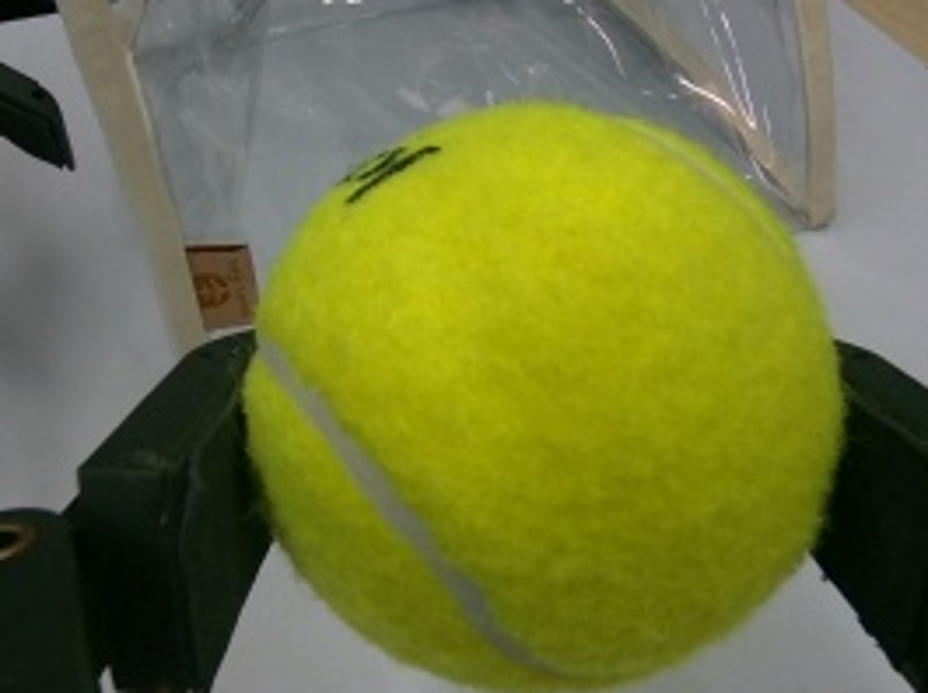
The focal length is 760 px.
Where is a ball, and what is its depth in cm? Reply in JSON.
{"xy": [544, 404], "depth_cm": 6.5}
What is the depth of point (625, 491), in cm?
6.5
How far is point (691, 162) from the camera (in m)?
0.076
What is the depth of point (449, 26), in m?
0.381
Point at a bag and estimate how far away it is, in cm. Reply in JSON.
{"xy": [474, 57], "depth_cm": 36.5}
